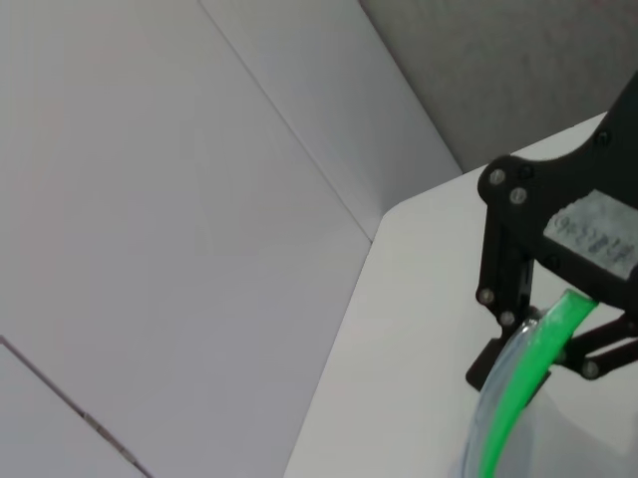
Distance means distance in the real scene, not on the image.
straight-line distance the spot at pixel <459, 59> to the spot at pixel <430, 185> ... 185 millimetres
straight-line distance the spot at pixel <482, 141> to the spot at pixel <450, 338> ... 551 millimetres
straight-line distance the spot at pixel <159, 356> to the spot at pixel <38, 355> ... 87 millimetres
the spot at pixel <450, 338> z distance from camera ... 482 millimetres
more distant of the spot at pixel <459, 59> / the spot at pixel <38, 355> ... The spot at pixel <459, 59>
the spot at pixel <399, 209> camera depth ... 750 millimetres
